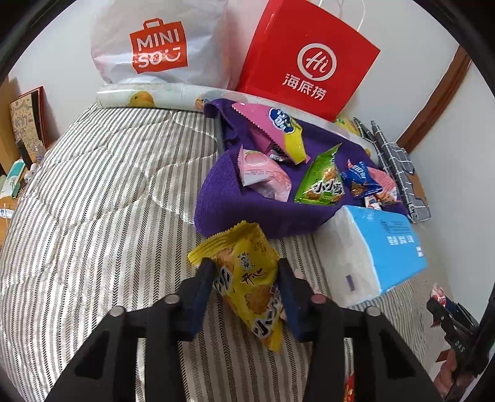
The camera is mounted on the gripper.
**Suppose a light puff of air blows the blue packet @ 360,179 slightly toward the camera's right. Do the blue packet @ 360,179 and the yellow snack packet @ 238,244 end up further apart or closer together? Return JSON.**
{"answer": "further apart"}

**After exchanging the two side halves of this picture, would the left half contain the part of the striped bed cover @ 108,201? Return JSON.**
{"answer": "no"}

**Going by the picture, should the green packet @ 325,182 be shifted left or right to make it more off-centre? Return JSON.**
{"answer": "right"}

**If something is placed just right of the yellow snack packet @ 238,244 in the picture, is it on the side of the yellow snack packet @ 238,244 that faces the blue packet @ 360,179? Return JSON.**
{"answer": "yes"}

